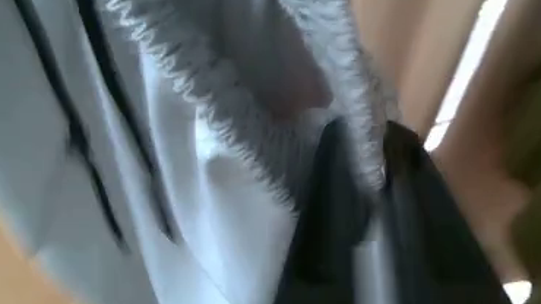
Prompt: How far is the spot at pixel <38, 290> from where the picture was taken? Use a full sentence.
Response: From the lens, the spot at pixel <38, 290> is about 103.5 cm away.

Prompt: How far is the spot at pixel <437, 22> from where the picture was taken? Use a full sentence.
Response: From the lens, the spot at pixel <437, 22> is about 71.3 cm away.

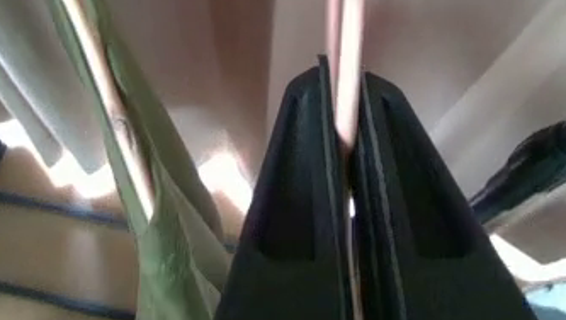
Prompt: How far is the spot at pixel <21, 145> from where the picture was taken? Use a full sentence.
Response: From the lens, the spot at pixel <21, 145> is about 111.1 cm away.

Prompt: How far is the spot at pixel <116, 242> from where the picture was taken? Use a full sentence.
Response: From the lens, the spot at pixel <116, 242> is about 105.2 cm away.

